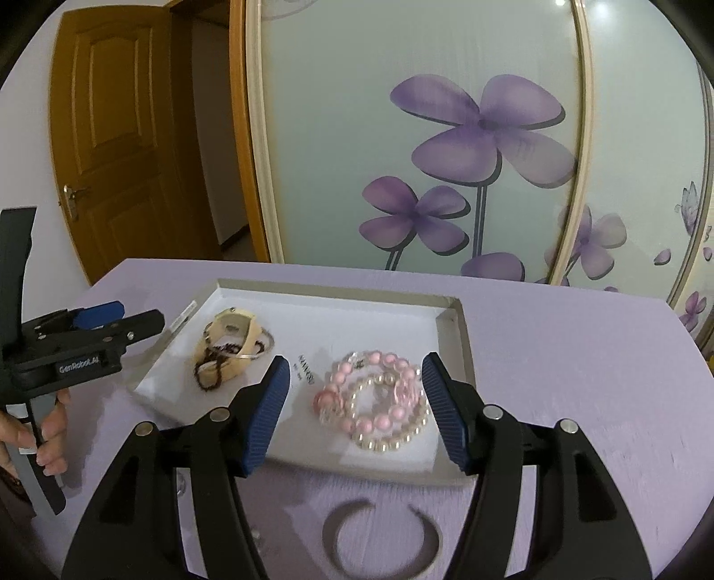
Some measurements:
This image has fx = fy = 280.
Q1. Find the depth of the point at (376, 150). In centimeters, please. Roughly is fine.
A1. 58 centimeters

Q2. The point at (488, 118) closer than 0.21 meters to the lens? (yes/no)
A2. No

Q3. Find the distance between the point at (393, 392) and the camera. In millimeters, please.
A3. 207 millimeters

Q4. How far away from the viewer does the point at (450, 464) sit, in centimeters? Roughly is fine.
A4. 16 centimeters

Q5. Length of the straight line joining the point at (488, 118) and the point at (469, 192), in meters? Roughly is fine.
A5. 0.19 meters

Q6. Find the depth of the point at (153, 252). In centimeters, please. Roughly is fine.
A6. 121 centimeters

